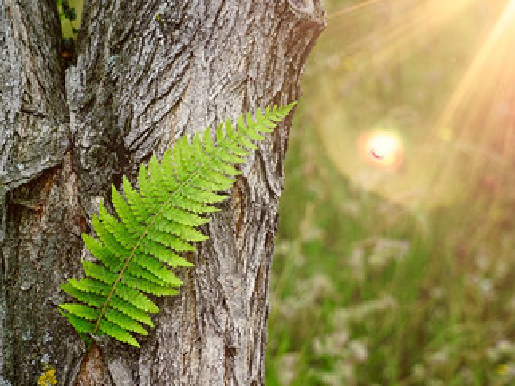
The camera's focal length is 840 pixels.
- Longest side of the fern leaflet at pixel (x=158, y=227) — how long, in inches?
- Around 8.1 inches long.
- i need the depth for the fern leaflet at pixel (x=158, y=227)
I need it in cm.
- It's 56.1 centimetres away.
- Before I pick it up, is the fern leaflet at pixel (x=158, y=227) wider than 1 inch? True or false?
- True.
